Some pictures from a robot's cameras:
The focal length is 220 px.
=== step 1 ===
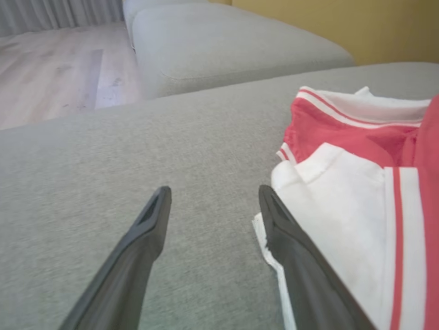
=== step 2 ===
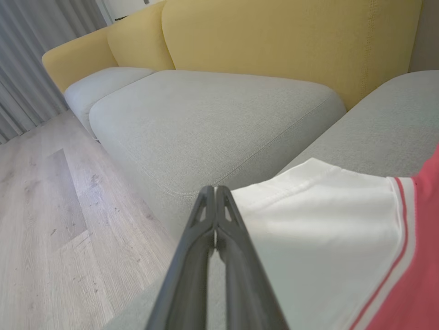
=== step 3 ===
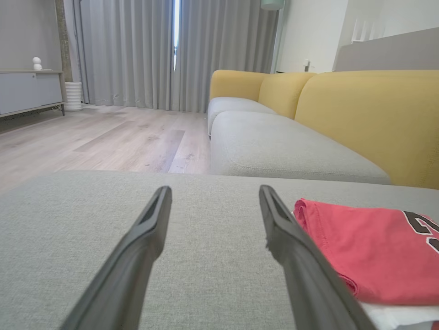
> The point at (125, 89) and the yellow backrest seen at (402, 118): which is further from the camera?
The point at (125, 89)
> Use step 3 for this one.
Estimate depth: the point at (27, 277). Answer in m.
About 0.203 m
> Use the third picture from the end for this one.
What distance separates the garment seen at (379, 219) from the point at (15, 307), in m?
About 0.211 m
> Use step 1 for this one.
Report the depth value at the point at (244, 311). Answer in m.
About 0.112 m
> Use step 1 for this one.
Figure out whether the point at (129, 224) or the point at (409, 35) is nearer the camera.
The point at (129, 224)
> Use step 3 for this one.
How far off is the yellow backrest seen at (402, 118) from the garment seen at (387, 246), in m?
About 0.708 m
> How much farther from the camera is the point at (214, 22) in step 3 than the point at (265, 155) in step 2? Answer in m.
2.739 m
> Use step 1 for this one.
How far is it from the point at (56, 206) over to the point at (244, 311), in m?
About 0.150 m
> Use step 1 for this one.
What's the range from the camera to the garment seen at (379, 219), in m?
About 0.128 m
